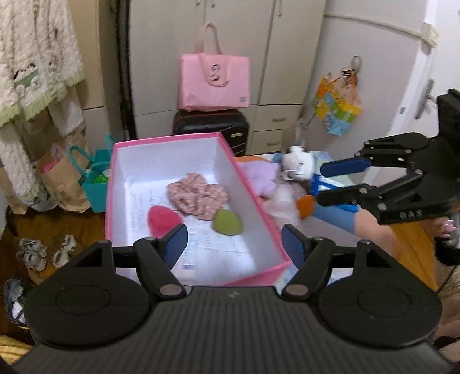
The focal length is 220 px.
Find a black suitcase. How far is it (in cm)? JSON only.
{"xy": [230, 122], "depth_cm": 97.2}
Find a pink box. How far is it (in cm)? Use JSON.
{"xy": [253, 257], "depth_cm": 32.9}
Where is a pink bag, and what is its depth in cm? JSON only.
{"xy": [214, 82], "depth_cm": 90.1}
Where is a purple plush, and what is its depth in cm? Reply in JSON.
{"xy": [261, 173], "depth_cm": 46.1}
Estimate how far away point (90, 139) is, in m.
1.049
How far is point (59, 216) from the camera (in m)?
0.981
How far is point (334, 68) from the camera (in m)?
0.998
